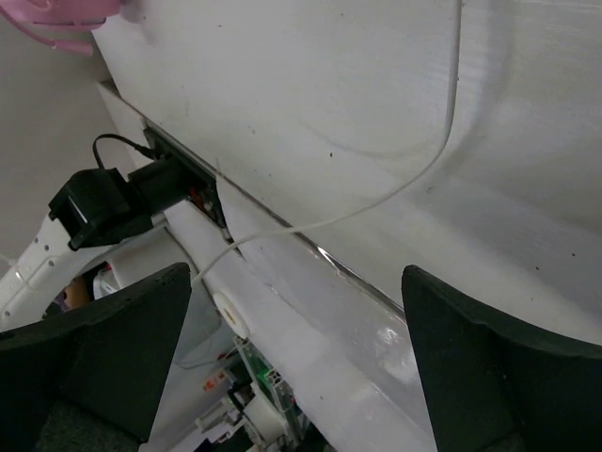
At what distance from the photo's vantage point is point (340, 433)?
0.631 metres

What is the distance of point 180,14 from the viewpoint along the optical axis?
0.936 ft

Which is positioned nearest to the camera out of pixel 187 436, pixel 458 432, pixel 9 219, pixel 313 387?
pixel 458 432

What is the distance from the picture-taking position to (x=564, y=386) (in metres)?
0.054

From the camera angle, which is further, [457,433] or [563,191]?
[563,191]

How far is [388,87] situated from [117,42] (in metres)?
0.424

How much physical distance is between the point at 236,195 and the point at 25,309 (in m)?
0.318

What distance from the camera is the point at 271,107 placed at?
253 mm

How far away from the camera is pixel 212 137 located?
0.371 metres

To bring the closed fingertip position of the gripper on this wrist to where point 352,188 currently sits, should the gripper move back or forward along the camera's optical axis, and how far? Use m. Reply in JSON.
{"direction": "forward", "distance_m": 0.081}

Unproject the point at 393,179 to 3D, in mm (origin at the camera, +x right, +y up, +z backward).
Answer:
(45, 23, -196)

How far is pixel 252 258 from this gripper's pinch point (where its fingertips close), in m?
0.323

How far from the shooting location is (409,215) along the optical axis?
0.201 m

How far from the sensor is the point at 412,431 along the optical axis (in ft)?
1.184

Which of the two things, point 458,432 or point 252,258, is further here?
point 252,258

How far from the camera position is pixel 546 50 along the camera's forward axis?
0.112m

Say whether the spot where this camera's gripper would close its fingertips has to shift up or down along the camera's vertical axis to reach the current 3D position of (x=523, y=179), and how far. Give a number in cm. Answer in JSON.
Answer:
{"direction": "up", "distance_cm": 3.6}

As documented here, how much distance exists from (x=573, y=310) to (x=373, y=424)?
1.212 feet

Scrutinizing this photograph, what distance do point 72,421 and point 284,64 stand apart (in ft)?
0.652

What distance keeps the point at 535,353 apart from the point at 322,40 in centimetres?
17.0

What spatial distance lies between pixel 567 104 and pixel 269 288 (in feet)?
1.372

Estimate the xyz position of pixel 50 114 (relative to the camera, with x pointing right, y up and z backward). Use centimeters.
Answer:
(-43.3, 18.2, -61.1)

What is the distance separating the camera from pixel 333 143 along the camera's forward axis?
22.1cm

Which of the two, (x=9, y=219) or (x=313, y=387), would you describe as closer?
(x=313, y=387)

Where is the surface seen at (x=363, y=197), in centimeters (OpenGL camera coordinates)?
(3.3, 1.6, -22.5)

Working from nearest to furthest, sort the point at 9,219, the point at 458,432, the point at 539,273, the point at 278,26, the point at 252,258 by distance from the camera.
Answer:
the point at 458,432 < the point at 539,273 < the point at 278,26 < the point at 252,258 < the point at 9,219

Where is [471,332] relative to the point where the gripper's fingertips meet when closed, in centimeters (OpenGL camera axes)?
(4.4, -0.6, 6.4)
